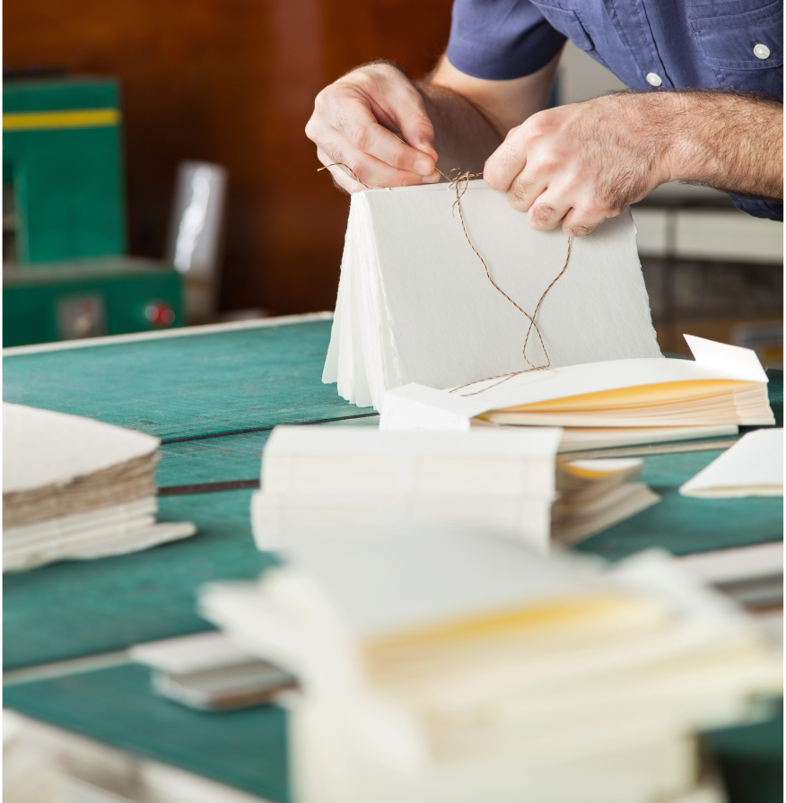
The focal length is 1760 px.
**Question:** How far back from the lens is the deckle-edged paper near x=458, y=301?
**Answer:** About 113 cm.

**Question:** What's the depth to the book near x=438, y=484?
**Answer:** About 84 cm.

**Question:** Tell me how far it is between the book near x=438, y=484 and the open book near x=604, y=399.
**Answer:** About 23 cm.

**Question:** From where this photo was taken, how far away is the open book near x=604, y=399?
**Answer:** About 104 cm.

